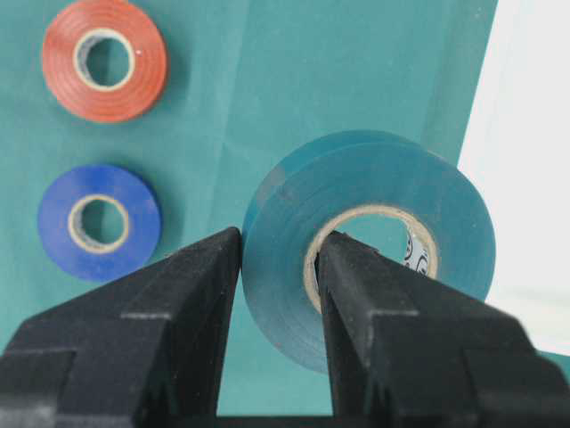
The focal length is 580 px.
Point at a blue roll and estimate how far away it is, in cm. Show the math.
Pixel: (92, 260)
Edges: (38, 223), (160, 223)
Size in pixels = 160 - 38 = 122 px
Real size: about 7.3 cm
Distance from the camera = focal length * real size / size in pixels = 580 * 7.3 / 122 = 34.7 cm
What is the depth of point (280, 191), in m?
0.143
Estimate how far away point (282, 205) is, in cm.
14.4
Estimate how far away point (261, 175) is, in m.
0.375
